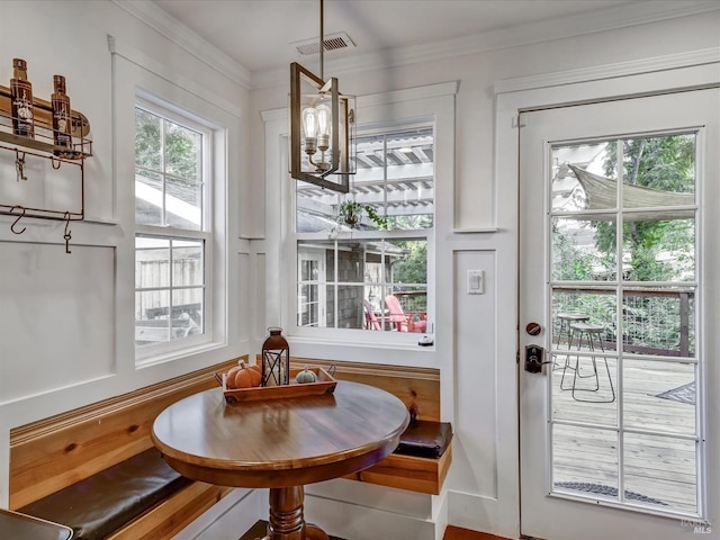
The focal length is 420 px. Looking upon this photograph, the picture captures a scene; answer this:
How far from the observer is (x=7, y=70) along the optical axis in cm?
150

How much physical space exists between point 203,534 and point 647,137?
2.88 meters

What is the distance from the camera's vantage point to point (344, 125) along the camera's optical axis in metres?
1.64

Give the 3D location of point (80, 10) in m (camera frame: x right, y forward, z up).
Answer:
(-1.15, 1.75, 1.07)

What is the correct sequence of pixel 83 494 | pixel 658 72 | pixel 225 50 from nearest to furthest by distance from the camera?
1. pixel 83 494
2. pixel 658 72
3. pixel 225 50

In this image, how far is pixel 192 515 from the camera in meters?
1.83

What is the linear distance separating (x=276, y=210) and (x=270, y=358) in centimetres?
120

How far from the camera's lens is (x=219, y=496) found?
80.3 inches

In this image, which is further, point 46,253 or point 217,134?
point 217,134

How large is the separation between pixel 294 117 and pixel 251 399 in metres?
1.11

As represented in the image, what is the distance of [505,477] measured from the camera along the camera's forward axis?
2.23m

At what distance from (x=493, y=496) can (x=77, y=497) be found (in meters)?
1.93

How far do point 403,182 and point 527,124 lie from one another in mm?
735

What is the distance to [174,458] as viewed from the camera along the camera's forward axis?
4.21 feet

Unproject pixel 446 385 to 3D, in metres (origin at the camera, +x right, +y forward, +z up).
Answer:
(0.47, 2.34, -0.64)

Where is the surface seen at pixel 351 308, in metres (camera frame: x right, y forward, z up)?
(-0.05, 2.69, -0.25)

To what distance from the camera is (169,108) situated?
2.24 meters

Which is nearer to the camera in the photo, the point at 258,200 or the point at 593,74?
the point at 593,74

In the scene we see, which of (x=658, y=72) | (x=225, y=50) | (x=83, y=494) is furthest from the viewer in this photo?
(x=225, y=50)

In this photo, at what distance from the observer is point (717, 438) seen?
6.31ft

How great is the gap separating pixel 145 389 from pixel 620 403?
7.56ft

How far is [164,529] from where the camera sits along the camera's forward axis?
5.46 feet

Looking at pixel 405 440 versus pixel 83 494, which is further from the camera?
pixel 405 440
